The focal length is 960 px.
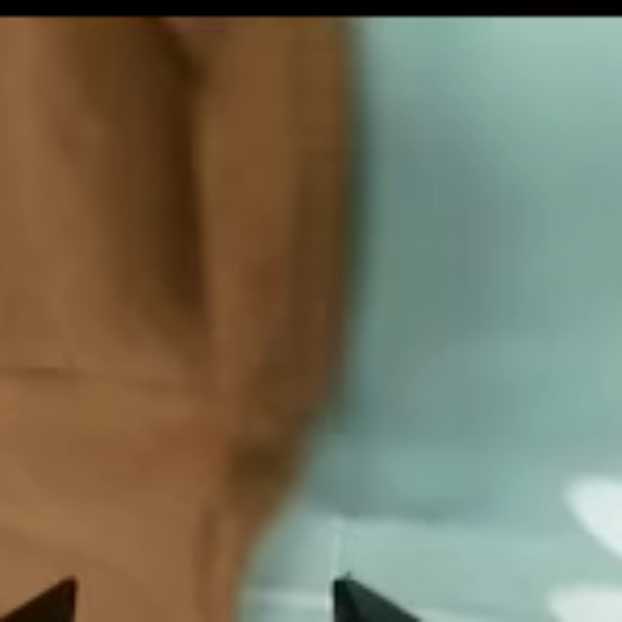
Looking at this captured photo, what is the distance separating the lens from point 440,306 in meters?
0.16

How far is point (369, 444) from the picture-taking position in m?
0.17

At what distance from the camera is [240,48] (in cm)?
15.0

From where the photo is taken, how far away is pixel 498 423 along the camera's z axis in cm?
16.3

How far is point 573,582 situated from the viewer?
6.76 inches

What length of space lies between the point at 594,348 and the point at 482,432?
0.080 feet

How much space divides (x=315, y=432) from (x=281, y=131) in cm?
5.7

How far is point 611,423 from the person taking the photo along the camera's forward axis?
0.509 ft

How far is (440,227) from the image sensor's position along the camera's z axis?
15.1cm

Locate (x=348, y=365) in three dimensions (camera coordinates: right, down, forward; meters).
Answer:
(0.006, 0.009, 0.168)

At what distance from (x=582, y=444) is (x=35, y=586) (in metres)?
0.14

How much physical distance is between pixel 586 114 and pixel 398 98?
2.6 centimetres

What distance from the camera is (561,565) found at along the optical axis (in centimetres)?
17.1

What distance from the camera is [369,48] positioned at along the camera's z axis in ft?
0.47

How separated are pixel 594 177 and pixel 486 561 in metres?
0.07

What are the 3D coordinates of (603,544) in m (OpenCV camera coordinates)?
(0.049, 0.040, 0.166)

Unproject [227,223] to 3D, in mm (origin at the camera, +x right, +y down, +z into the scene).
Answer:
(-14, -15, 163)
